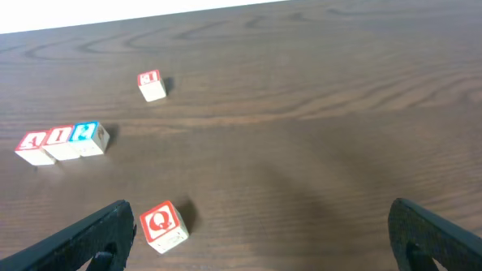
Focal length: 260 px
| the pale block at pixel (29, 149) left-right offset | Left by 10.6 in. |
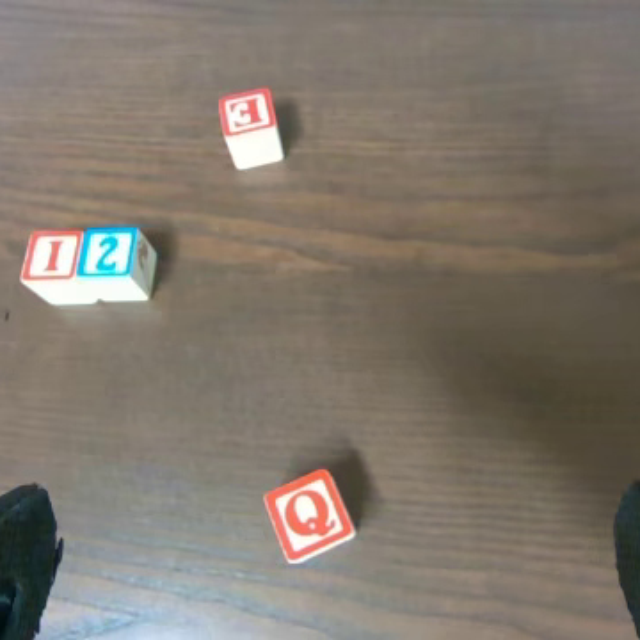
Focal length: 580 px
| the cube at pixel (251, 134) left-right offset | Left by 1.7 in. |
